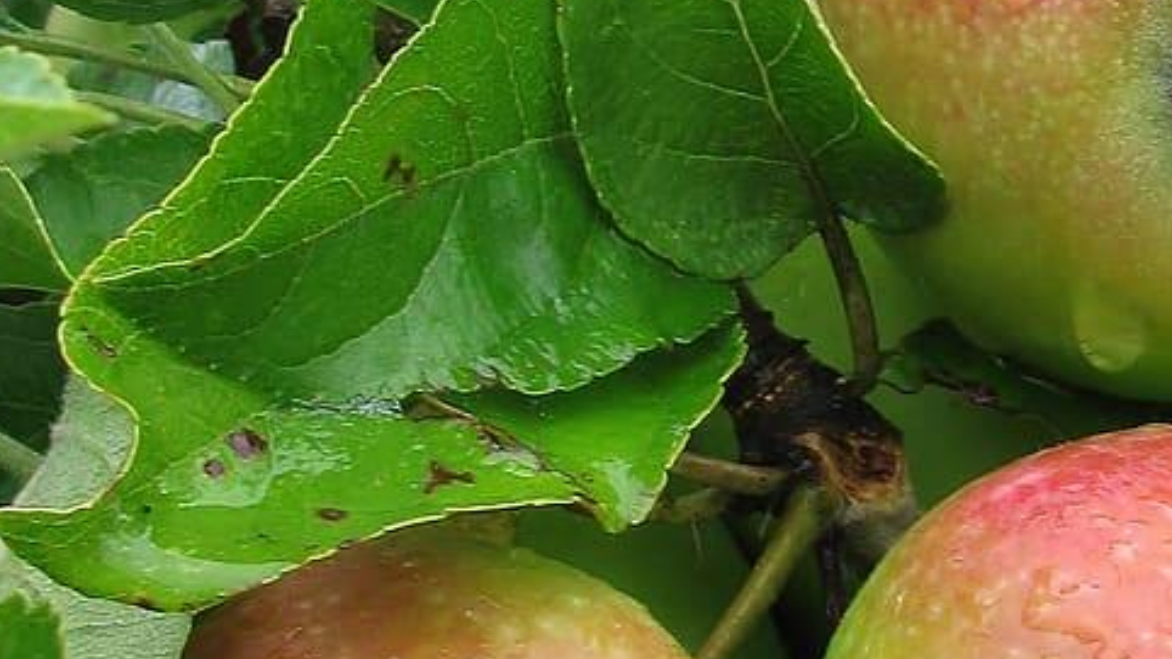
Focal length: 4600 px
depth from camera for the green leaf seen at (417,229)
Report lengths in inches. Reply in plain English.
The z-distance from the camera to the green leaf seen at (417,229) is 15.1 inches.
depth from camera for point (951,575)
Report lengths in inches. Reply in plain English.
The z-distance from the camera to point (951,575) is 15.2 inches.
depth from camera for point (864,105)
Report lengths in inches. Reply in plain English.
The z-distance from the camera to point (864,105) is 15.4 inches.
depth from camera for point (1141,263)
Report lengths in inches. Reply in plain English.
The z-distance from the camera to point (1141,263) is 15.5 inches.
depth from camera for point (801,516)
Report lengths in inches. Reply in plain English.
The z-distance from the camera to point (801,516) is 16.2 inches.
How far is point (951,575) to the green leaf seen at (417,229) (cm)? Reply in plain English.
A straight line from point (951,575) to the green leaf seen at (417,229) would be 5.3 centimetres long.
